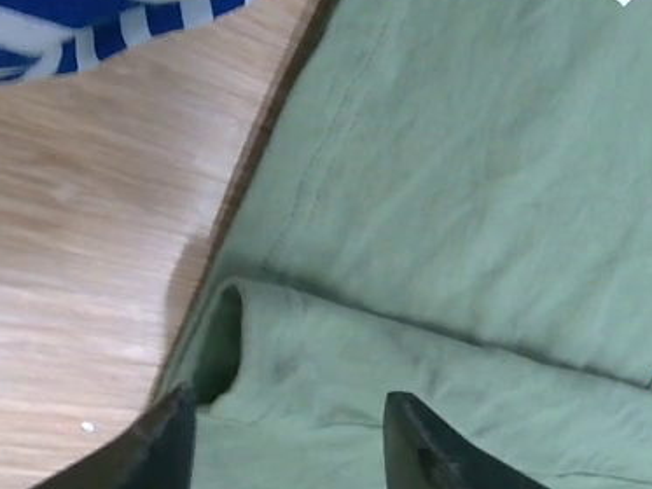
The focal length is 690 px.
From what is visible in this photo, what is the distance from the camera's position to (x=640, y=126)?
0.255m

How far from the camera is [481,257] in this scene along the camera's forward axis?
0.243 metres

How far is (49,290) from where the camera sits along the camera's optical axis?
17.5 cm

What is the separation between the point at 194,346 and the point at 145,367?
15 mm

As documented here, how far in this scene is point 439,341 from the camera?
247 millimetres

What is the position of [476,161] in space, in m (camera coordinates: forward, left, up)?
(0.226, -0.048, 0.026)

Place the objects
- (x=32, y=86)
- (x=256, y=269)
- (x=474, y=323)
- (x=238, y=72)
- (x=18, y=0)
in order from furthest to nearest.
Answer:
(x=474, y=323), (x=256, y=269), (x=238, y=72), (x=32, y=86), (x=18, y=0)

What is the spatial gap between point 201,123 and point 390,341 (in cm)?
9.9

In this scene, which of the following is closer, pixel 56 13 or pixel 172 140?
pixel 56 13

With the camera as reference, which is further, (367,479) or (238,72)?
(367,479)

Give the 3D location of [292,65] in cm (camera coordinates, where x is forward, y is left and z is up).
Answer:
(18.4, 0.9, 4.6)

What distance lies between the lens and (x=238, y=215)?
0.193m

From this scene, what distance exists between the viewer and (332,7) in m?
0.184

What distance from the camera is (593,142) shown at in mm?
247

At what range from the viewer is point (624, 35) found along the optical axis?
235 mm

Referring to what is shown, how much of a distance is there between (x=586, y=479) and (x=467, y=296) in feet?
0.489

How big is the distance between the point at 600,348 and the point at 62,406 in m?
0.223

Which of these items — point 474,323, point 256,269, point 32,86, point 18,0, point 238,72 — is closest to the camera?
point 18,0

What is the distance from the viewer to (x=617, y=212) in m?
0.268

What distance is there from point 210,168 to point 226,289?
0.118 feet

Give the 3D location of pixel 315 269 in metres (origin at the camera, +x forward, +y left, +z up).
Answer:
(0.212, 0.003, -0.008)

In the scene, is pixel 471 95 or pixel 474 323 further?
pixel 474 323

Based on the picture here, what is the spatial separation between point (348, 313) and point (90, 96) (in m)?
0.100
